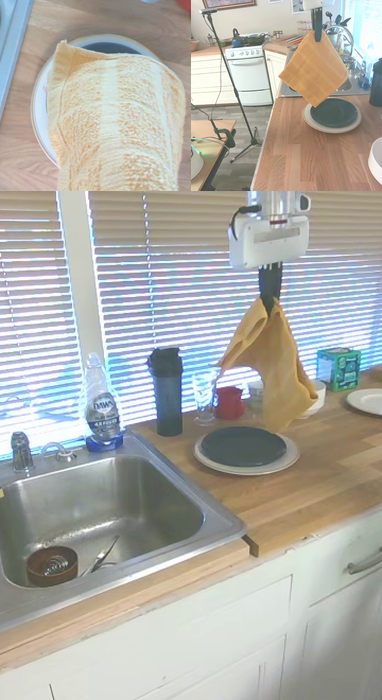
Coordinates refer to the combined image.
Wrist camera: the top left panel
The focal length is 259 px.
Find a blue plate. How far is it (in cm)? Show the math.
Location: (108, 47)
Edges: (83, 47), (131, 48)
Apparent size = √((131 - 83)² + (48 - 47)²) = 48 px
Physical size ≈ 8.5 cm
Depth = focal length × physical size / apparent size = 259 × 8.5 / 48 = 45.9 cm
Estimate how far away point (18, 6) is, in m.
0.466
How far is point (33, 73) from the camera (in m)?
0.467
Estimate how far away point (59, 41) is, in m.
0.475
